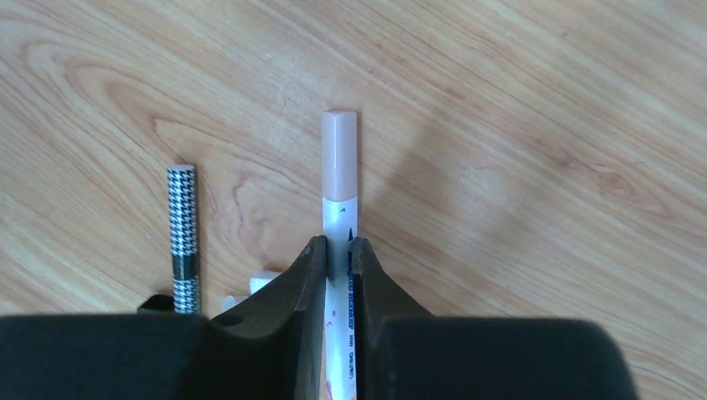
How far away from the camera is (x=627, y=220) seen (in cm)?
13.5

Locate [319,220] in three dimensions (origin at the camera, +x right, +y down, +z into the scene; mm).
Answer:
(-13, 8, 152)

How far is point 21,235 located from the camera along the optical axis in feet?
0.576

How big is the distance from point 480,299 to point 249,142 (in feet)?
0.348

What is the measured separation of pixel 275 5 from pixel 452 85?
0.065 meters

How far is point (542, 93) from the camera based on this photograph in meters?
0.128

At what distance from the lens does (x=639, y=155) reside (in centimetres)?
12.9

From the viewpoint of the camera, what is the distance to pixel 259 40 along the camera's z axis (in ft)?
0.448

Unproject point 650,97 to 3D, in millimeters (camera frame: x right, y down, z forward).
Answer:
(95, -33, 124)

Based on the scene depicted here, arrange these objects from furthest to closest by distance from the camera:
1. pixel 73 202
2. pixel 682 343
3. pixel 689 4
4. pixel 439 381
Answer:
pixel 73 202 > pixel 682 343 > pixel 689 4 > pixel 439 381

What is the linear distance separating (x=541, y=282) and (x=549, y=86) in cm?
7.1

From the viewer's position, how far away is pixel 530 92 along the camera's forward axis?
0.421 ft

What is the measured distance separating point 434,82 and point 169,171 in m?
0.101

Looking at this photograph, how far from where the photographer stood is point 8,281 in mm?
184

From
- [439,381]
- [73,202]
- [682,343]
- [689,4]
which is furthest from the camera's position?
[73,202]

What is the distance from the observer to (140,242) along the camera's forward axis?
0.549 ft

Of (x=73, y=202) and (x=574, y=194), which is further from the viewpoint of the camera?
(x=73, y=202)

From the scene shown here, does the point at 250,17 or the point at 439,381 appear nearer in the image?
the point at 439,381

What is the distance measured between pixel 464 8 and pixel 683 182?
0.305 ft

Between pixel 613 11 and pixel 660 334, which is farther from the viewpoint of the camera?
pixel 660 334

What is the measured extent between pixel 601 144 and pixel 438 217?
5.9 centimetres

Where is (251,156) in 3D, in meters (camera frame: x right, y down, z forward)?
(-0.038, -0.016, 0.149)

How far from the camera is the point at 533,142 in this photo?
5.23 inches
